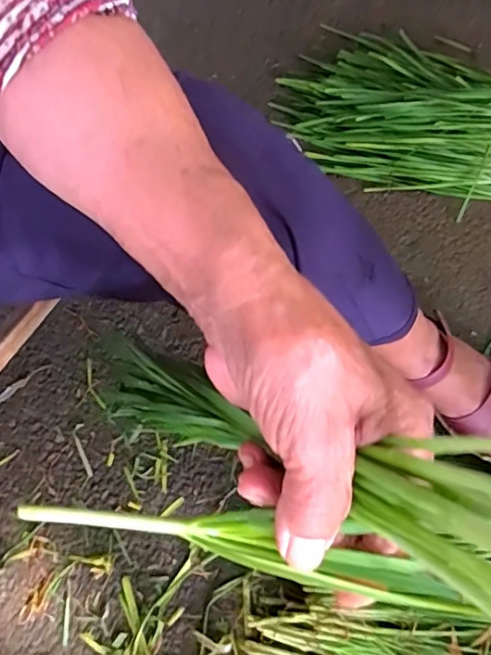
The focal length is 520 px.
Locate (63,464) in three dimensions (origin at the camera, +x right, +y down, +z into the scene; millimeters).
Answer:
(-215, 159, 645)

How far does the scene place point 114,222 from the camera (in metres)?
0.232

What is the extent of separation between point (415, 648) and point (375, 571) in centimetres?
40.8

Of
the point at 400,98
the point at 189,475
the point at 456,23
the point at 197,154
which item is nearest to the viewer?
the point at 197,154

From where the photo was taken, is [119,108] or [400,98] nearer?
[119,108]

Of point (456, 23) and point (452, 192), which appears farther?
point (456, 23)

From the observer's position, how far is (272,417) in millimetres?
183

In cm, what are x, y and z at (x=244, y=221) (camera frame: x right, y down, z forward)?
(0.0, -4.2, 20.0)

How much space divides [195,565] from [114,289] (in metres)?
0.369

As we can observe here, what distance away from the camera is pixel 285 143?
12.34 inches

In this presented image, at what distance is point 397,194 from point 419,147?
0.073 metres

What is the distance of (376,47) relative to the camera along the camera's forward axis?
77.0 cm

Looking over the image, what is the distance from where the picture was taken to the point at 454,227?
706mm

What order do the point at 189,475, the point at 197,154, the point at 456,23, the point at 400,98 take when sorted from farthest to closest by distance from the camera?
the point at 456,23, the point at 400,98, the point at 189,475, the point at 197,154

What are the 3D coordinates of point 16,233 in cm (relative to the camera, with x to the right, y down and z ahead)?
(-14.1, -5.9, 32.6)

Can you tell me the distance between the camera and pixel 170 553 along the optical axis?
60.6 cm

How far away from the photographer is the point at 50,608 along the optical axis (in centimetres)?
60.1

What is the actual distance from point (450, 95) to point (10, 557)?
0.792 meters

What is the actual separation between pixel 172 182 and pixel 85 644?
1.855ft

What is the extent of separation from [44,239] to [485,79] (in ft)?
2.338

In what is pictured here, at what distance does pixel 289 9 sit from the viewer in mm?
849

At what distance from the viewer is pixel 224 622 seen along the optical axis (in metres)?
0.585
